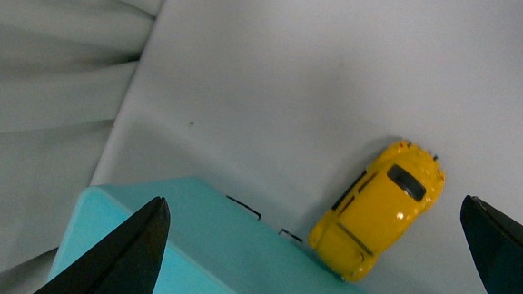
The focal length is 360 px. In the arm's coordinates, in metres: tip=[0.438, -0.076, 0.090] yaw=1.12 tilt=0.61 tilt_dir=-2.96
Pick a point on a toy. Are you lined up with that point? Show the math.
Toy: at (379, 210)
Going straight down, the gripper lands at: (377, 145)
Gap right in the image ≈ 0.006 m
Gap up in the image ≈ -0.036 m
Image right, in the arm's axes = (cos(yaw), sin(yaw)) = (cos(1.12), sin(1.12)) = (0.436, 0.900)
Image up, in the arm's axes = (-sin(yaw), cos(yaw)) = (-0.900, 0.436)
Move = gap right * image right + gap up * image up = 0.006 * (0.436, 0.900) + (-0.036) * (-0.900, 0.436) = (0.035, -0.010) m
New position = tip + move = (0.438, -0.076) + (0.035, -0.010) = (0.473, -0.086) m
Distance to move = sqrt(0.035^2 + (-0.010)^2) = 0.036 m
Lined up (within 0.02 m)? 0.036 >= 0.02, so no
